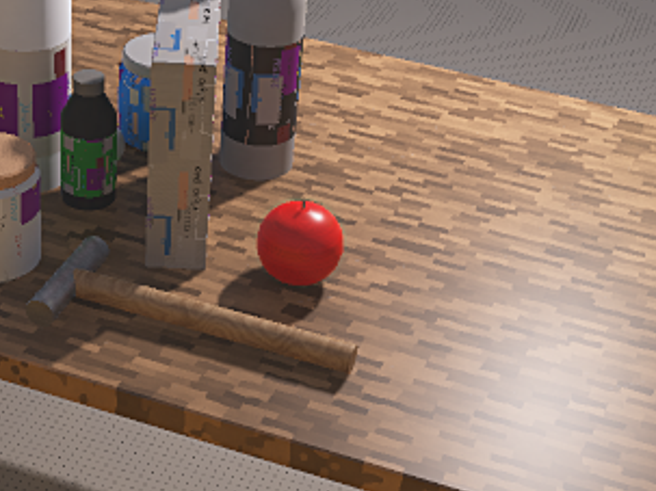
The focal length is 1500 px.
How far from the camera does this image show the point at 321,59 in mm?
1756

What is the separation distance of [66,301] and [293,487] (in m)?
0.820

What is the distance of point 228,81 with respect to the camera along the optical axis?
1.476 metres

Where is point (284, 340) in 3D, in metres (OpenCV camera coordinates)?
(-0.037, 0.080, 1.267)

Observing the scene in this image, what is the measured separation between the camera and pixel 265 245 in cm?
134.0

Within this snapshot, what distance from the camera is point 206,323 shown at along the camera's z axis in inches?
50.50

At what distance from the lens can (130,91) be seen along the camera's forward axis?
150.9 centimetres

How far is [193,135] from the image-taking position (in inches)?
51.11

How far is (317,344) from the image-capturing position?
1.262m

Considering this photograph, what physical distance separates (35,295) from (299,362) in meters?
0.233

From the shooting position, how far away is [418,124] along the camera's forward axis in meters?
1.645

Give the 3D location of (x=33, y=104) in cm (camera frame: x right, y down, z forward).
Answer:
(-27.8, -13.3, 140.7)
